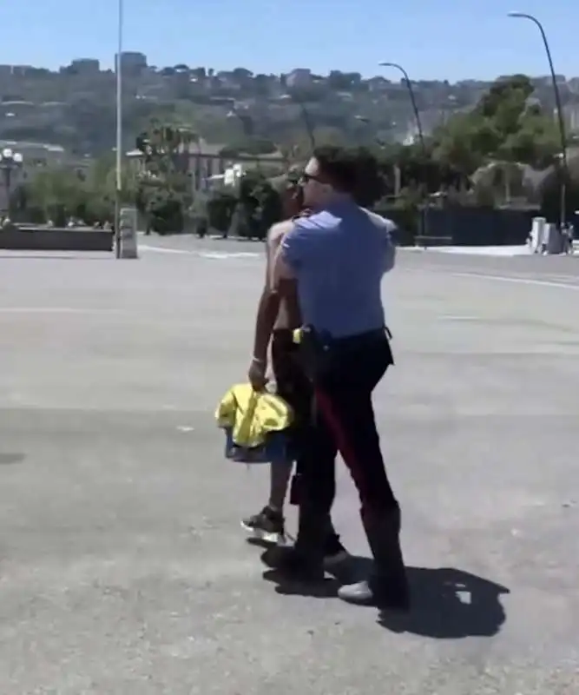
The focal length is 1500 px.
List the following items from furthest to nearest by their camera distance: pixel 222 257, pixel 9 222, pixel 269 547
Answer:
pixel 9 222 → pixel 222 257 → pixel 269 547

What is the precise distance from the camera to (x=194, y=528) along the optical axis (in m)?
6.99

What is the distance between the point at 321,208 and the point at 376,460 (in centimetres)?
97

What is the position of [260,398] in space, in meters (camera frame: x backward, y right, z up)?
(-6.02, -0.12, -0.20)

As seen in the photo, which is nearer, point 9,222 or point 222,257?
point 222,257

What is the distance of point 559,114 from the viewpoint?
67.9 metres

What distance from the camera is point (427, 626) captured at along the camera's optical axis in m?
5.44

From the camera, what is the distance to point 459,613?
5.62 m

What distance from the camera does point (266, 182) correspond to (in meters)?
75.7

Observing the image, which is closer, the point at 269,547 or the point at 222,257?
the point at 269,547

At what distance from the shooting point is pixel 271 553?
6.38 m

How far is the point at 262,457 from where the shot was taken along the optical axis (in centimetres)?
594

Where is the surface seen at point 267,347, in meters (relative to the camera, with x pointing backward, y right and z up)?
(-6.19, -0.09, 0.00)

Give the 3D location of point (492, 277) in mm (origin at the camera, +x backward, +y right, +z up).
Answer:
(-36750, 4992, 1717)

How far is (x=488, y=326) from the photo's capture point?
64.2 ft

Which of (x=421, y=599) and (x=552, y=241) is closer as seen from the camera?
(x=421, y=599)

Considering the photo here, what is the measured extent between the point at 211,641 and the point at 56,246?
2069 inches

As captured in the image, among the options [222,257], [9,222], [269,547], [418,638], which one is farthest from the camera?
[9,222]

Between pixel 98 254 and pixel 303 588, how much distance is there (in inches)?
1807

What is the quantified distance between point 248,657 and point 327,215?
1632mm

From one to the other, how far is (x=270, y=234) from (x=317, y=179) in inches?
22.9

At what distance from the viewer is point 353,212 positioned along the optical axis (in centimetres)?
555

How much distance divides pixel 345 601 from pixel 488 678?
94 cm
